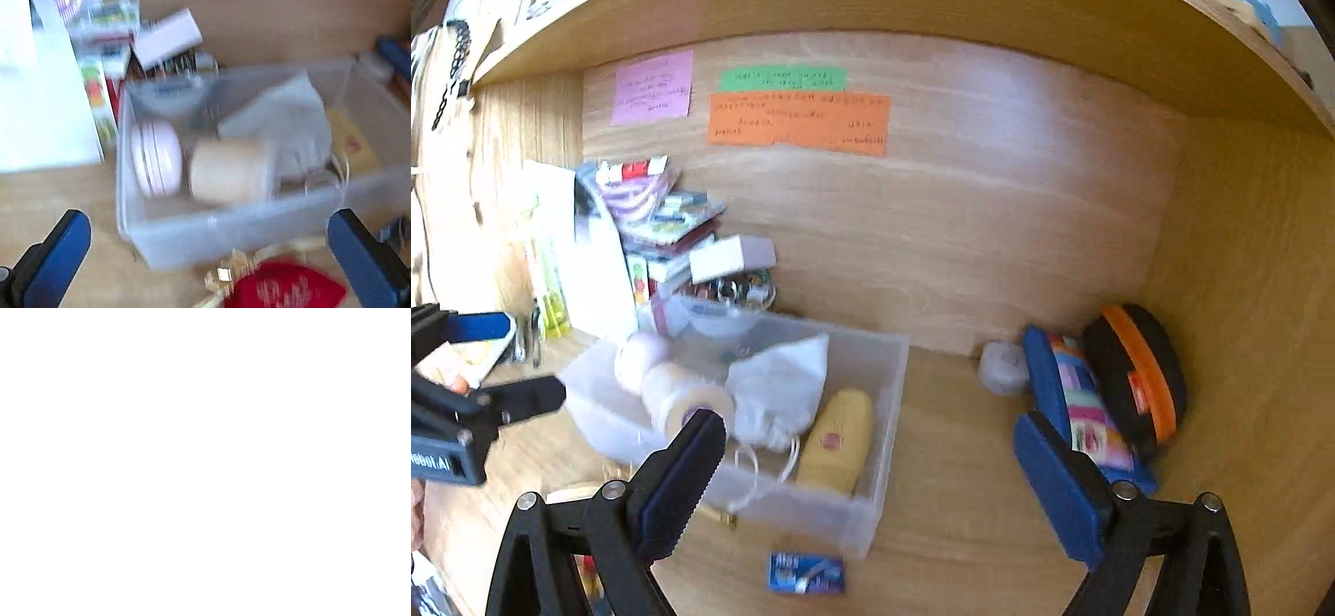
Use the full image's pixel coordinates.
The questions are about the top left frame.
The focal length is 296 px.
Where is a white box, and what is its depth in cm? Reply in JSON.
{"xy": [166, 37], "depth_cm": 29.3}
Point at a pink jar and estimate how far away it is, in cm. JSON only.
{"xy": [158, 158], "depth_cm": 23.1}
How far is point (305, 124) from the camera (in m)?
0.264
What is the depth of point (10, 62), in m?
0.172
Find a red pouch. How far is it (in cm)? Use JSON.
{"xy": [281, 304], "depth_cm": 16.2}
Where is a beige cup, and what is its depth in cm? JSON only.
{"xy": [230, 171], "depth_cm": 21.4}
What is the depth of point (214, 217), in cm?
16.7
